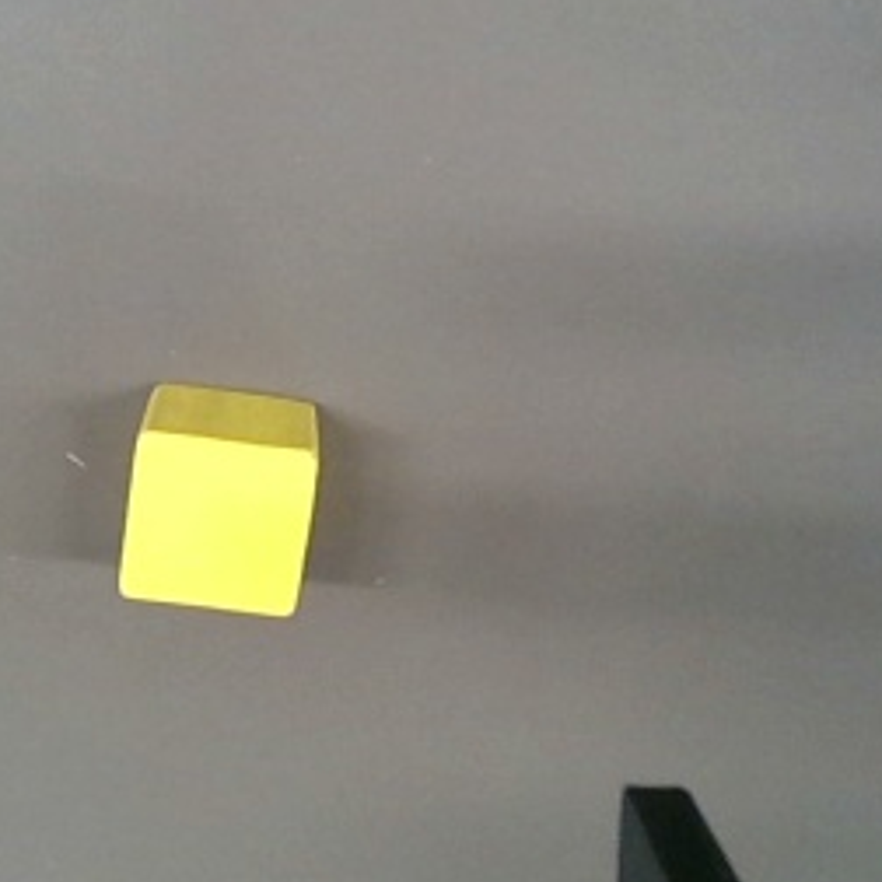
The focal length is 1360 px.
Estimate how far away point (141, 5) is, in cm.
38.5
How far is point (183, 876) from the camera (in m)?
0.452
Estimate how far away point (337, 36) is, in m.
0.387
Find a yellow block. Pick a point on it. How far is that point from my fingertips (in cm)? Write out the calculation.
Where the fingertips would meet: at (234, 820), depth ≈ 16.4 cm
Yellow block: at (225, 460), depth ≈ 36.6 cm
Ahead = object depth - fingertip depth = 36.6 - 16.4 = 20.2 cm
Right of the fingertips ≈ -1.6 cm
Down from the fingertips ≈ -2.4 cm
Straight-line distance = √(ahead² + right² + down²) = √(20.2² + (-1.6)² + (-2.4)²) = 20.4 cm
